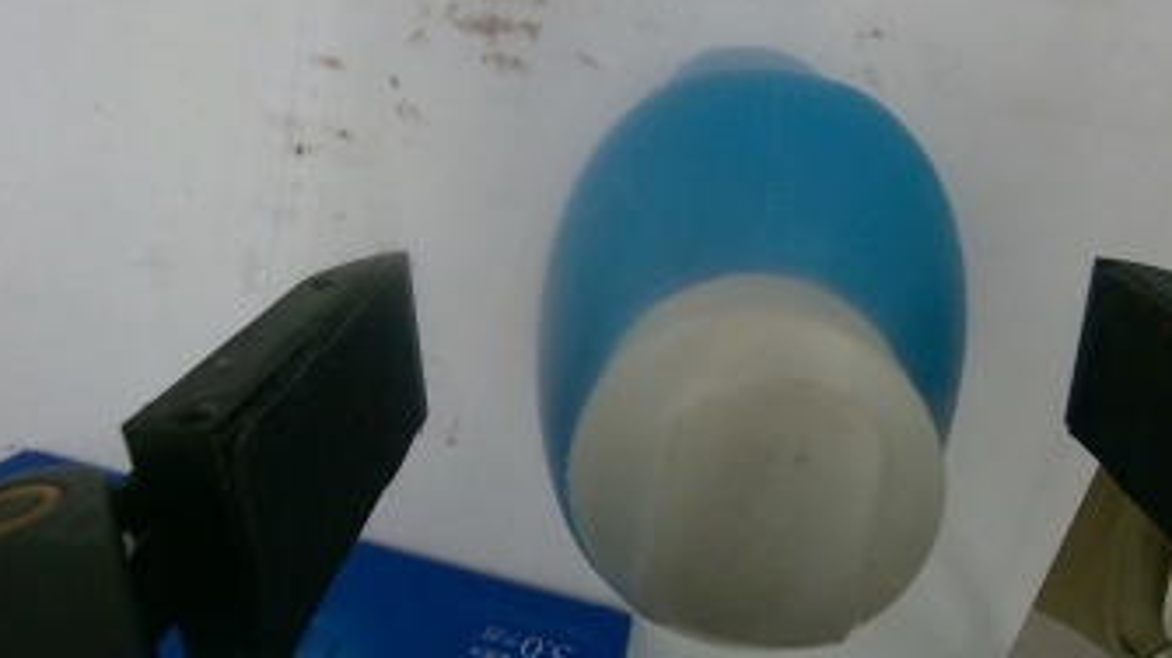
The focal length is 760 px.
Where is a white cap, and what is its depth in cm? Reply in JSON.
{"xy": [757, 474], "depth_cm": 5.6}
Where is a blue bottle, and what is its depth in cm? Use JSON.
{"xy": [753, 316], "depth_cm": 6.3}
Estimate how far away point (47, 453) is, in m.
0.29
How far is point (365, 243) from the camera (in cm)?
26.4
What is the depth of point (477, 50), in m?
0.25
